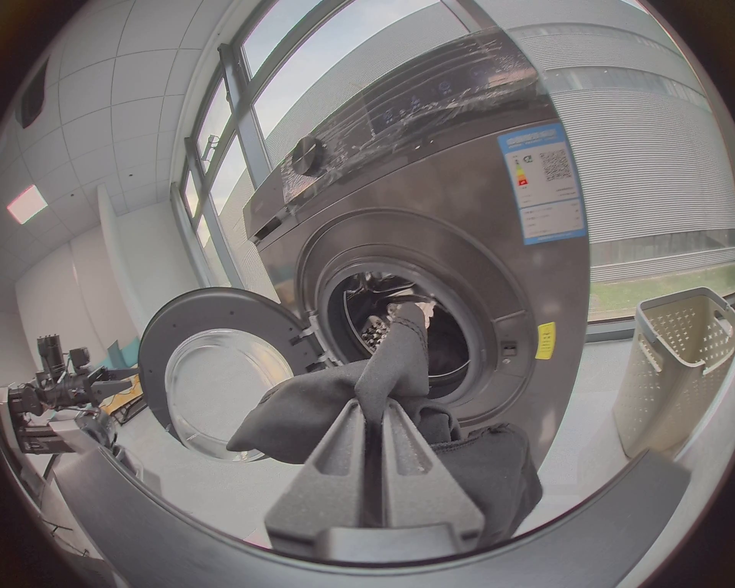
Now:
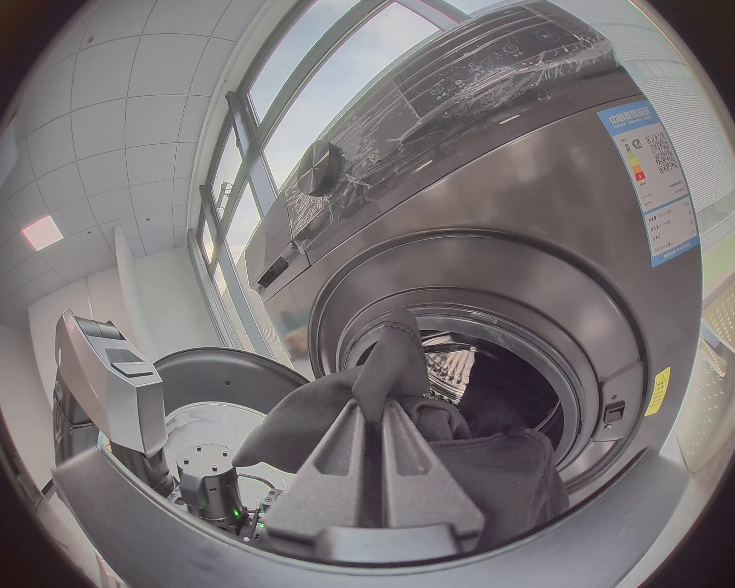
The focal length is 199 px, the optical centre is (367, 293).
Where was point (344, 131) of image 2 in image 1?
[327, 131]
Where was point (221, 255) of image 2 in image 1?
[206, 207]
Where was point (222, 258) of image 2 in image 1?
[206, 210]
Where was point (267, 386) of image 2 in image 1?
[262, 315]
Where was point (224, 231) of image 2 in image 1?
[209, 184]
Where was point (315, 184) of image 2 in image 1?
[305, 168]
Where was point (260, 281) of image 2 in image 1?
[256, 235]
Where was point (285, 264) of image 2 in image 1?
[278, 222]
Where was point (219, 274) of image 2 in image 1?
[203, 226]
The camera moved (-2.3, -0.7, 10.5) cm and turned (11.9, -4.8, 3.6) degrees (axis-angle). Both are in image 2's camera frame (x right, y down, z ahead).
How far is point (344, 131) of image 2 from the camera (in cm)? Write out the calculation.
In image 1: (327, 131)
Lens distortion: too large to triangulate
Estimated depth ≈ 16.4 cm
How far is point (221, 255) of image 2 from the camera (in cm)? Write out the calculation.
In image 1: (206, 207)
Lens distortion: too large to triangulate
Estimated depth ≈ 220.8 cm
